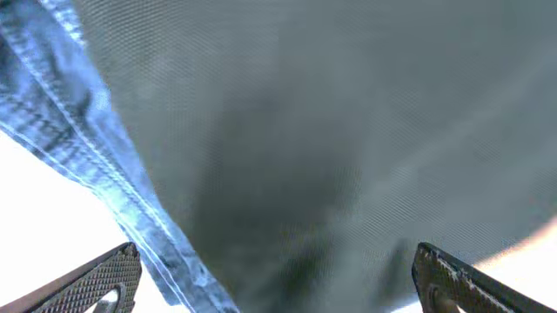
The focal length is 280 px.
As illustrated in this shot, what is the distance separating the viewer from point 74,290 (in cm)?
6.6

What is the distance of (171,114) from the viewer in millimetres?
120

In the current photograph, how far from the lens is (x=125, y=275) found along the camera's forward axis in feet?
0.284

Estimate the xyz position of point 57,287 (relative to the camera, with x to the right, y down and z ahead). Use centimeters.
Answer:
(-5.1, 3.0, 6.4)

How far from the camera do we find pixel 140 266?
97mm

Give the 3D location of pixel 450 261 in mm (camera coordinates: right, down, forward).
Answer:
(48, 29, 78)

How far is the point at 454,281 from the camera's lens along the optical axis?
2.92 inches

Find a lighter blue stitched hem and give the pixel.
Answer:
[112,182]

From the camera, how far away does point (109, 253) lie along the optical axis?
0.268 feet

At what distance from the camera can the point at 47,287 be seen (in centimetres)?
6.4

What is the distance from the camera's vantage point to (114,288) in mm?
81
